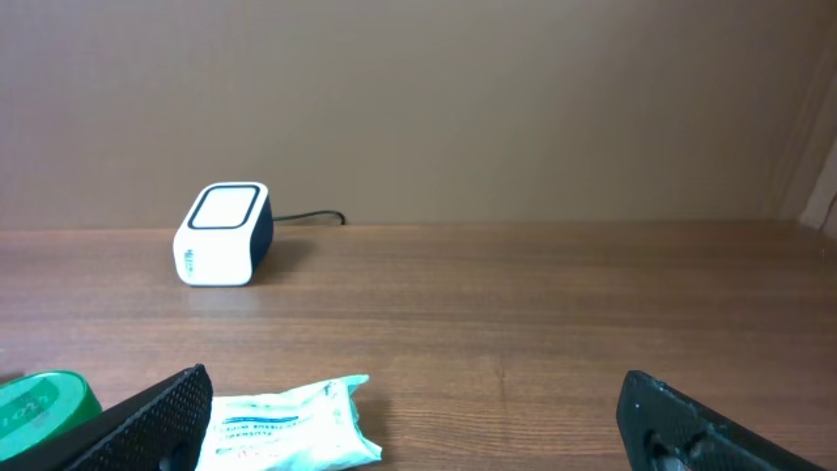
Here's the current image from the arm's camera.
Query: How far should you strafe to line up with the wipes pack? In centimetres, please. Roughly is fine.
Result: 8 centimetres to the left
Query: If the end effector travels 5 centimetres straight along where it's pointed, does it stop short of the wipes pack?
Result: Yes
